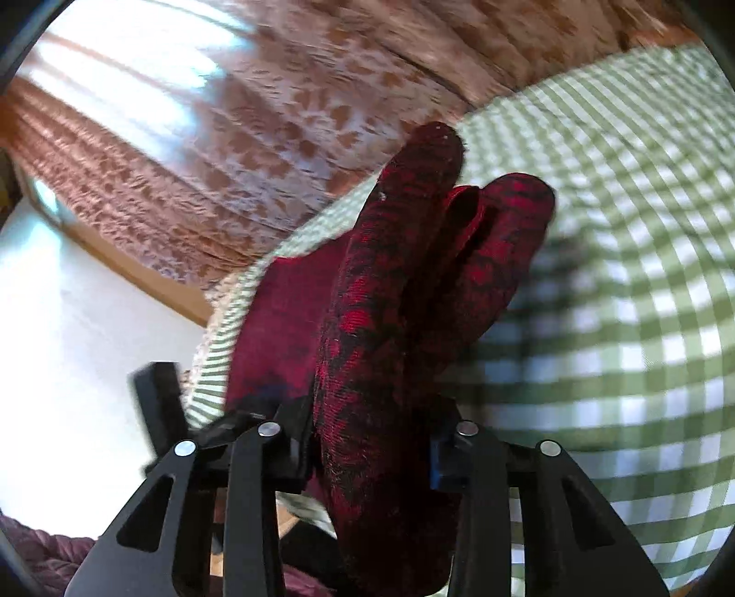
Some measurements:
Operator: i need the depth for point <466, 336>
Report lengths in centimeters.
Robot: About 11.5 centimeters
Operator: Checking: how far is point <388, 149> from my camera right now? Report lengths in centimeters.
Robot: About 50.6 centimeters
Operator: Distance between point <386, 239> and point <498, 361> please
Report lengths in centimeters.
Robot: About 12.0 centimeters
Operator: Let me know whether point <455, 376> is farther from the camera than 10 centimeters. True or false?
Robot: True
